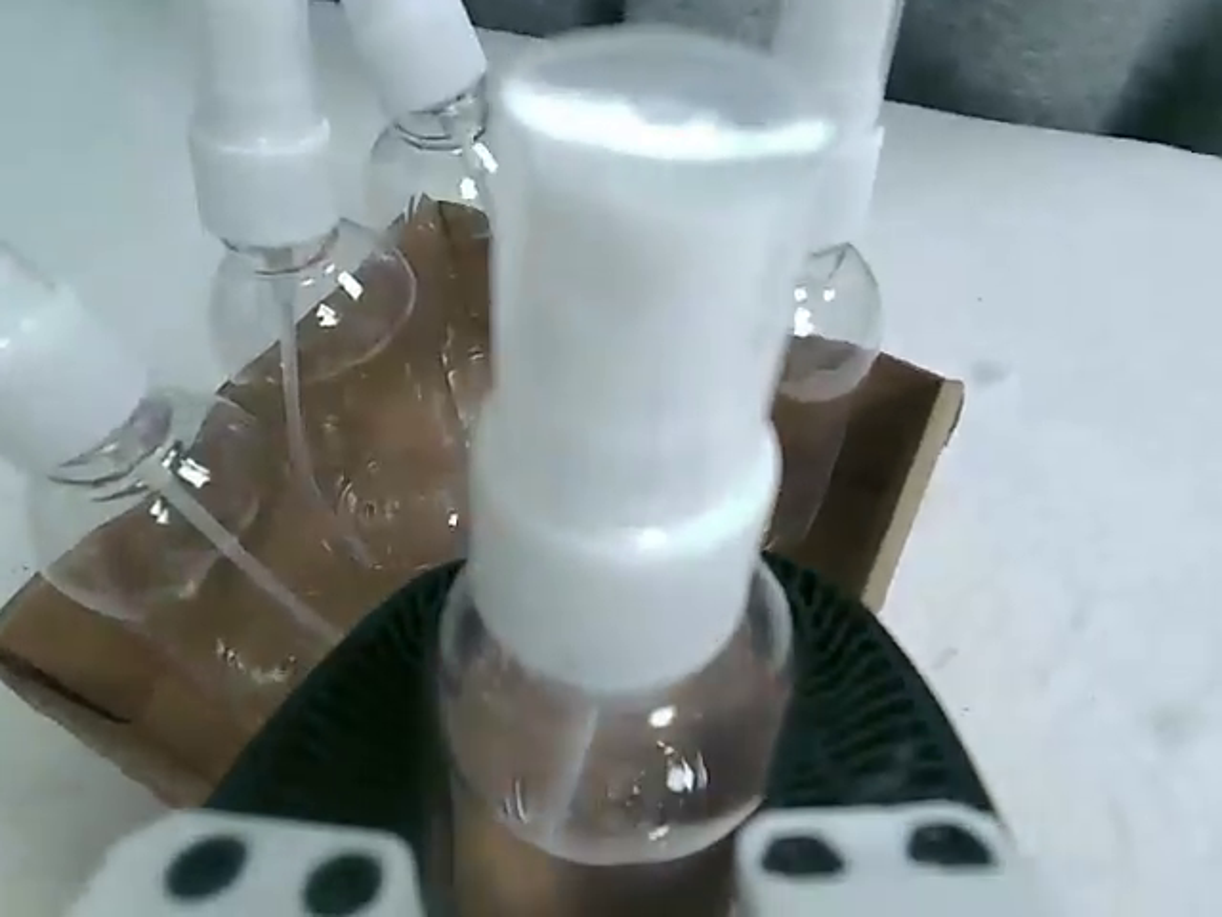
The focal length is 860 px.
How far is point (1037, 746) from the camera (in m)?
0.206
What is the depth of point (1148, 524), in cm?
23.9
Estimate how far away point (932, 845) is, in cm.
7.7
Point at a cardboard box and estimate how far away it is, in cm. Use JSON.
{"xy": [104, 682], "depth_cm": 19.2}
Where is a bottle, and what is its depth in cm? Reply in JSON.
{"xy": [146, 491], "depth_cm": 13.1}
